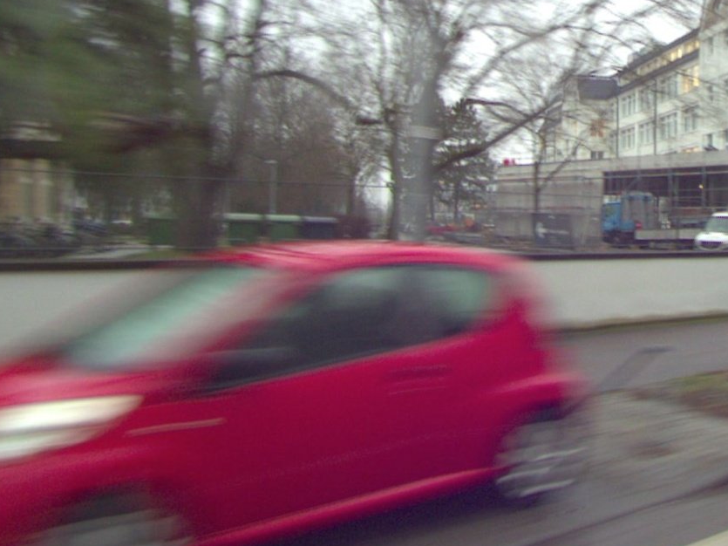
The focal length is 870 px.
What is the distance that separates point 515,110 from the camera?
27609 mm

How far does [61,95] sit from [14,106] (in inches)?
47.5

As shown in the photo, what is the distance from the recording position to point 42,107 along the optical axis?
33.8 ft

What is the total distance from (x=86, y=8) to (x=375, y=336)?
10616 millimetres

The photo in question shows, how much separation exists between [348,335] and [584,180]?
181ft

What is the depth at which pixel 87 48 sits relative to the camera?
44.1ft

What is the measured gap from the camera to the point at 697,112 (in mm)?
19491

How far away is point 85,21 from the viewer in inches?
540

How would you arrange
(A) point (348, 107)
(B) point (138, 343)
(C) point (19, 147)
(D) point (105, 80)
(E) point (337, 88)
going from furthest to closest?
1. (E) point (337, 88)
2. (A) point (348, 107)
3. (D) point (105, 80)
4. (C) point (19, 147)
5. (B) point (138, 343)

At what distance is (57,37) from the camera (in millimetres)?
10992

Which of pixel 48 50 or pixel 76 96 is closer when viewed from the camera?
pixel 76 96

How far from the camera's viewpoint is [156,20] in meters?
14.2

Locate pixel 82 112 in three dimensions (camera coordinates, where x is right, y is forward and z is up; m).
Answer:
(-2.91, 9.91, 1.66)

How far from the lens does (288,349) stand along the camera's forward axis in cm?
549

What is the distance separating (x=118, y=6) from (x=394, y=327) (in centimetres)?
1097

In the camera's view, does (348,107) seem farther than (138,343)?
Yes

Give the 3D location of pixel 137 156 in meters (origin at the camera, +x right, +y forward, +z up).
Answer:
(-2.85, 11.96, 1.48)

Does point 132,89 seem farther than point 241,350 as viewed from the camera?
Yes

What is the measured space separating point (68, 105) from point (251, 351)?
5549mm

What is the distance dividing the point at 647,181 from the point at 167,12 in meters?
53.6

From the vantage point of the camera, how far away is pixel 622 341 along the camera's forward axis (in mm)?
11084

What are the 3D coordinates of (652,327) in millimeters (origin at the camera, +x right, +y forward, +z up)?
(3897, 11306, -727)

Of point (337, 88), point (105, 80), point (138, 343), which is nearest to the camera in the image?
point (138, 343)
